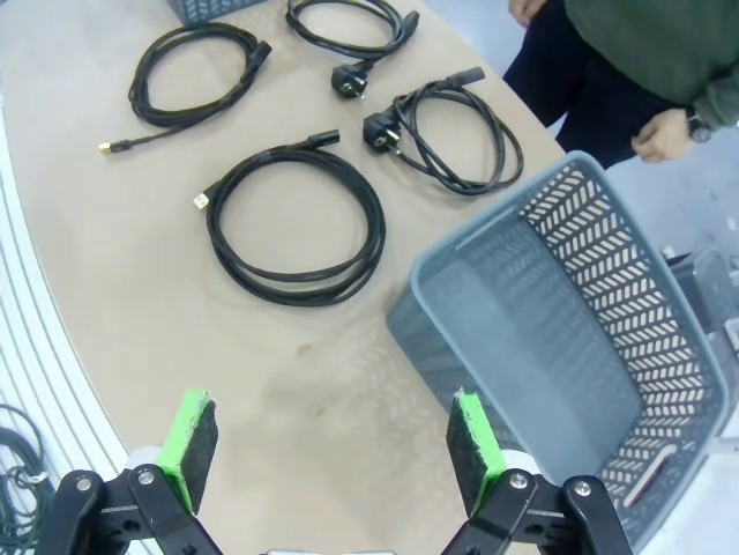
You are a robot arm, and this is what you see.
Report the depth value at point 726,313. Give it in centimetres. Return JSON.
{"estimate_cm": 113.1}
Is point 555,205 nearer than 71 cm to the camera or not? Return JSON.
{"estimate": true}
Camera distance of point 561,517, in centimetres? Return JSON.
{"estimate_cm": 7.4}
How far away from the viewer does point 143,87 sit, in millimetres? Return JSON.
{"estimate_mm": 397}
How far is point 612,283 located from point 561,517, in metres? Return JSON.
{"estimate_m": 0.371}
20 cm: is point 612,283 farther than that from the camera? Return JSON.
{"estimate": true}
